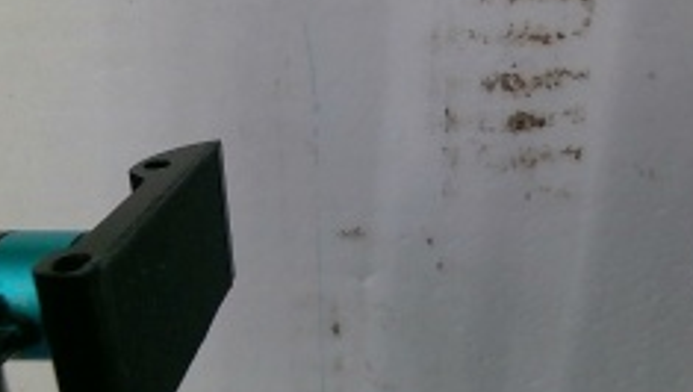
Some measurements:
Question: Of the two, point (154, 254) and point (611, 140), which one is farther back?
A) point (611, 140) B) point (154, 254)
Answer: A

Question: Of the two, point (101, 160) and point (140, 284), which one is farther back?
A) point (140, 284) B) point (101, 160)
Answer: B

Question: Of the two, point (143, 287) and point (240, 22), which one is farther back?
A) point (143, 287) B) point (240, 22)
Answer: B

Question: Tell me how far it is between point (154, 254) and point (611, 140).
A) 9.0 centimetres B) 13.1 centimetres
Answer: B

